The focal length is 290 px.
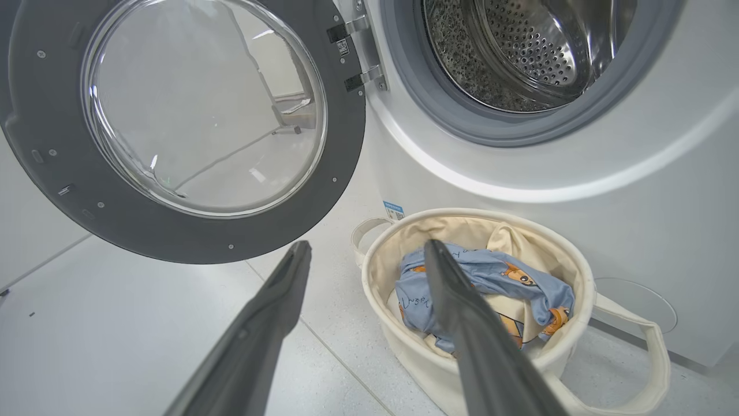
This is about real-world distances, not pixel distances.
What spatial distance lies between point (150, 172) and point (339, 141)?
0.278m

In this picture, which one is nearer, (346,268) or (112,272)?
(346,268)

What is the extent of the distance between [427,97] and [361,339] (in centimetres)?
48.9

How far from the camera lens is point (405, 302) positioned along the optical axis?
1.364 ft

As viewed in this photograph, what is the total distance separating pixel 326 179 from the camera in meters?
0.510

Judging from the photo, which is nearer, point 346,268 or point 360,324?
point 360,324

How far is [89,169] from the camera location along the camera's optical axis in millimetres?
333

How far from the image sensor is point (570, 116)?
317mm

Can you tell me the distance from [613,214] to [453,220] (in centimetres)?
23.1

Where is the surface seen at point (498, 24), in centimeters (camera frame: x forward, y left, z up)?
(59.3, -28.4, 39.7)

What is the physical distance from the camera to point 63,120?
309 millimetres

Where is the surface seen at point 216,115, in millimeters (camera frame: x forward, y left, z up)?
(388, 208, 129)

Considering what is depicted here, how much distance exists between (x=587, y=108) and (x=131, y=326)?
128.6cm

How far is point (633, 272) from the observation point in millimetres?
352

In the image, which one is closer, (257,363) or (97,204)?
(257,363)

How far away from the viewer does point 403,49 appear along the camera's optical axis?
1.440 feet

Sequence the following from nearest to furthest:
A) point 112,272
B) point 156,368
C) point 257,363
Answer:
1. point 257,363
2. point 156,368
3. point 112,272

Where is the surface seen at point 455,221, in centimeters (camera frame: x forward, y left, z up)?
(51.1, -16.1, -2.2)

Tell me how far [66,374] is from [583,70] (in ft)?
5.322

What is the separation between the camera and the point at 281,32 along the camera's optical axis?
38.5 centimetres

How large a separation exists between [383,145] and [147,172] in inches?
15.61

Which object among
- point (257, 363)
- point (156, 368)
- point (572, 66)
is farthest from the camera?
point (156, 368)

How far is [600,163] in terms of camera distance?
32.5cm
